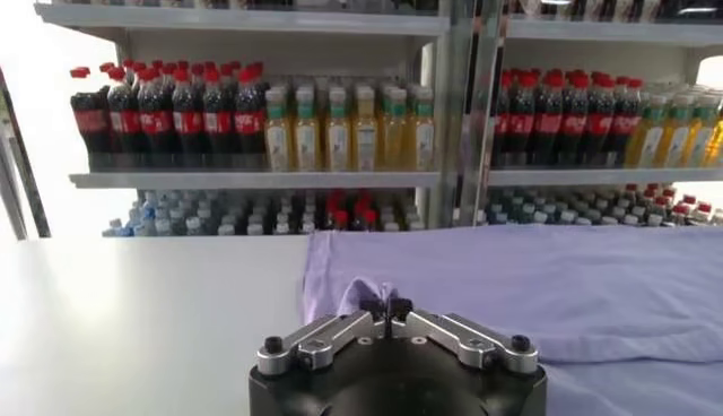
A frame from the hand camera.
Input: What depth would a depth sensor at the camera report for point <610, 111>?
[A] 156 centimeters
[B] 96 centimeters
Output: [B] 96 centimeters
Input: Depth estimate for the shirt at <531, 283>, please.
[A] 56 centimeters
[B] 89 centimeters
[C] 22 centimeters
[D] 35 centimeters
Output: [D] 35 centimeters
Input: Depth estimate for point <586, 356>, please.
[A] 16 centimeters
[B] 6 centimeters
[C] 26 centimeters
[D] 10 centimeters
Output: [C] 26 centimeters
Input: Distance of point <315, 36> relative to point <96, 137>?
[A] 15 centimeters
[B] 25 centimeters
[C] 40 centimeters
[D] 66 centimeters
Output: [D] 66 centimeters
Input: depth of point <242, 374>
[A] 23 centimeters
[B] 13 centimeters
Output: [A] 23 centimeters
